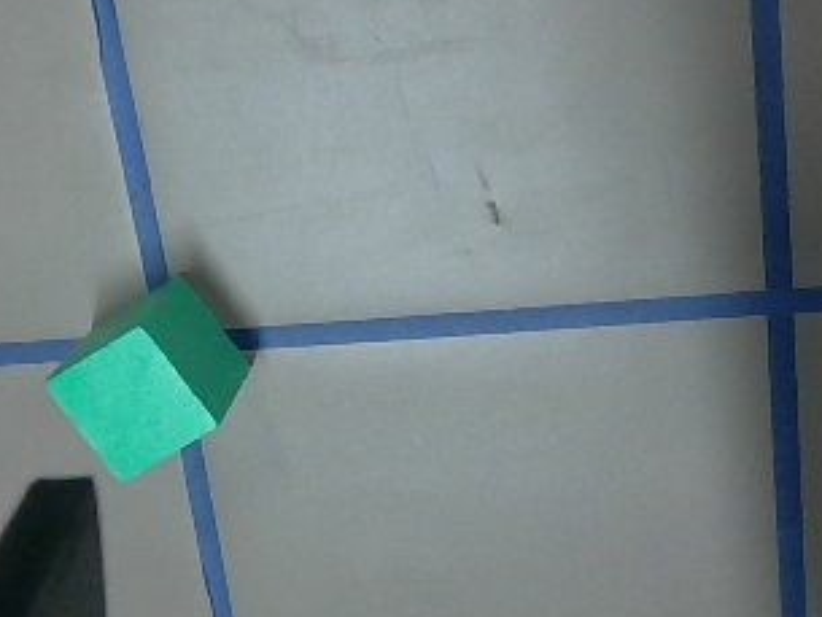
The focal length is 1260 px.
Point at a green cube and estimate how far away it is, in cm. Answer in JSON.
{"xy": [154, 378], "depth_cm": 45.8}
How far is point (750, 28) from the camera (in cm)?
44.0
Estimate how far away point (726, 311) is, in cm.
47.3
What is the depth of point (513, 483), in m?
0.509
